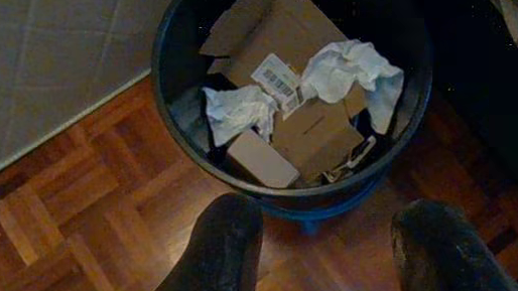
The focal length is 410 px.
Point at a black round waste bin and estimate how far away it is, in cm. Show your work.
Position in the image: (377, 14)
Opposite edges: (173, 1), (407, 142)
Span in the image = √((407 − 173)² + (142 − 1)²) = 273 px
Physical span ≈ 25.1 cm
Distance = focal length × physical span ÷ span in the image = 410 × 25.1 ÷ 273 = 37.7 cm
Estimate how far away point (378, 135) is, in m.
0.432
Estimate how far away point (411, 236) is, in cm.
8.9
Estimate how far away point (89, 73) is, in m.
0.572
